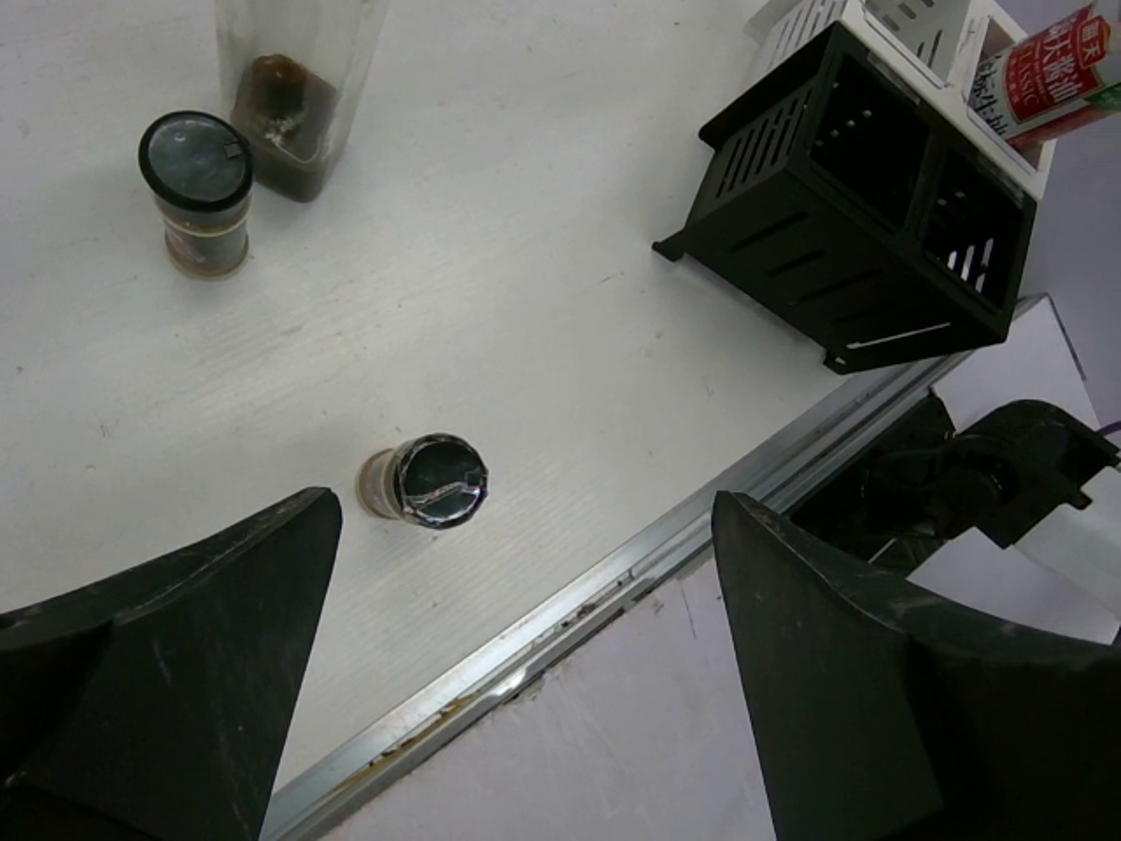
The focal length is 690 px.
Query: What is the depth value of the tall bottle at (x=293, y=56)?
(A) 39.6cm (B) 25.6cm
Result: B
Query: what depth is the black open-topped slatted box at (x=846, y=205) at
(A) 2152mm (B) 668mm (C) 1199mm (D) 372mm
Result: D
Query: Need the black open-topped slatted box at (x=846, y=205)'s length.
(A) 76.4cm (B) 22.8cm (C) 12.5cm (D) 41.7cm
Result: B
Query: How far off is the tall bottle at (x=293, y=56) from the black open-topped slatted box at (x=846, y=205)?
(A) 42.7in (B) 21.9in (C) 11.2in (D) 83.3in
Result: C
